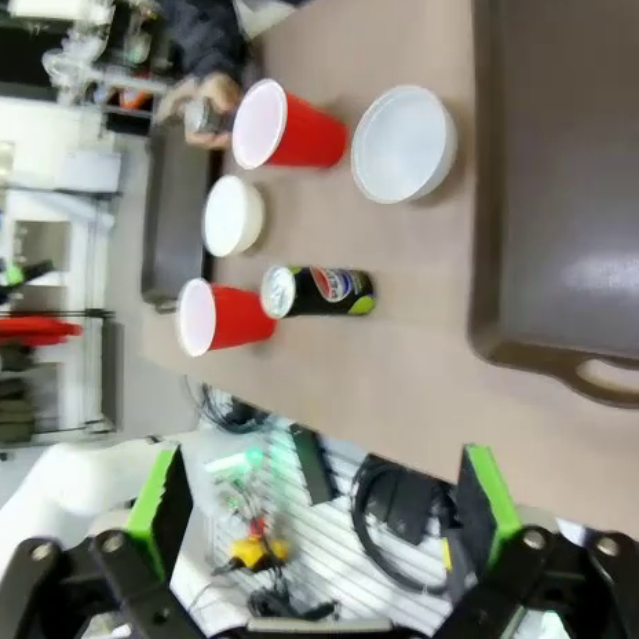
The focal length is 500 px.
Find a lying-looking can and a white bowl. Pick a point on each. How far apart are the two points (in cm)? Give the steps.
Lying-looking can: pixel (292, 291), depth ≈ 46.6 cm
White bowl: pixel (406, 135), depth ≈ 50.2 cm
Difference in the image plane ≈ 20.7 cm
Depth difference = 50.2 − 46.6 = 3.6 cm
Straight-line distance = √(difference in the image plane² + depth difference²) = √(20.7² + 3.6²) = 21.0 cm
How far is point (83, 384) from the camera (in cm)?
376.2
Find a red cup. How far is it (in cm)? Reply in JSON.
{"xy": [280, 130], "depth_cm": 49.6}
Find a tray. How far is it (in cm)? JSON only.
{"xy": [614, 80], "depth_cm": 32.2}
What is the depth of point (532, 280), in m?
0.40
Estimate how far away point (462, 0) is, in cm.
43.4
